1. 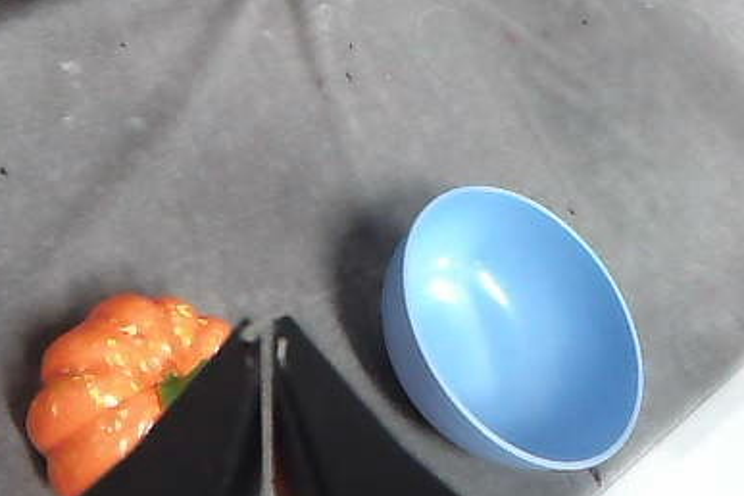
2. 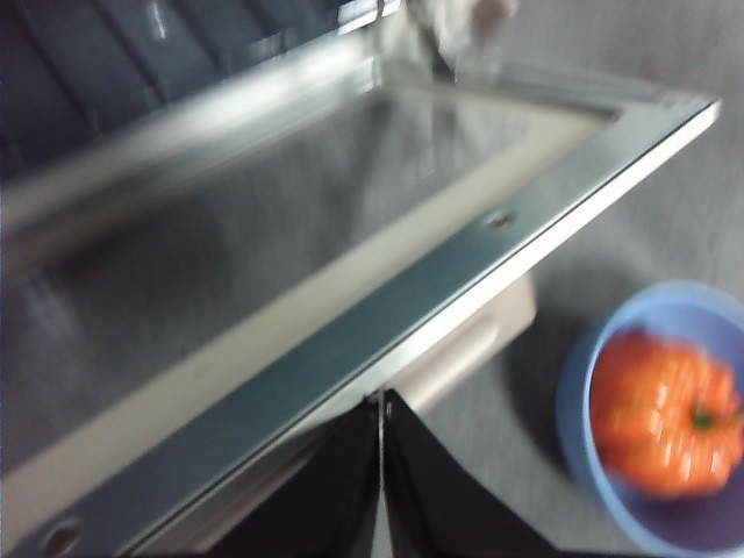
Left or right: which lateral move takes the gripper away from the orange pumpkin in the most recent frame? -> left
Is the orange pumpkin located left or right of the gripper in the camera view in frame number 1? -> left
